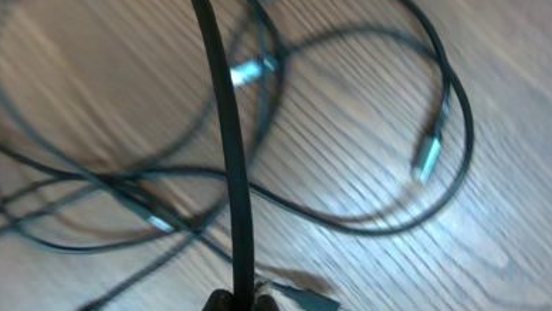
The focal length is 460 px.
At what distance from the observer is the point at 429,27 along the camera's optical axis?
0.290 m

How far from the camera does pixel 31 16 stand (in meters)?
0.294

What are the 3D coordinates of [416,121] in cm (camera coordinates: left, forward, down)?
(-8.8, 29.7, -2.2)

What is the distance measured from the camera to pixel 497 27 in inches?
11.55

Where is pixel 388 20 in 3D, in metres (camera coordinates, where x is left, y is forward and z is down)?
(-0.070, 0.293, -0.085)

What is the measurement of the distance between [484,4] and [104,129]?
0.255 m

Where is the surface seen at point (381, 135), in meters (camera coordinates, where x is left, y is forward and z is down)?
(-0.066, 0.297, -0.013)

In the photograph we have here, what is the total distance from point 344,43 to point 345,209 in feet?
0.347

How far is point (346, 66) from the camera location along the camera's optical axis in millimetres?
295

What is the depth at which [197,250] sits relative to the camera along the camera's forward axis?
302mm

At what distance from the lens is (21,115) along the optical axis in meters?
0.298

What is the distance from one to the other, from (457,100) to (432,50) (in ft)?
0.115

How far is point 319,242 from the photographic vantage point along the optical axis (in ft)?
0.988

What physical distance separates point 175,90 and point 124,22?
0.056 metres

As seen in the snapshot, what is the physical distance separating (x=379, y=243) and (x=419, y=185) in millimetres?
45

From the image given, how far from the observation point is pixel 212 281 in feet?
0.993

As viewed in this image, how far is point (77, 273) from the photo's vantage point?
30.3 centimetres

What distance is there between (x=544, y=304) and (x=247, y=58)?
24.6cm
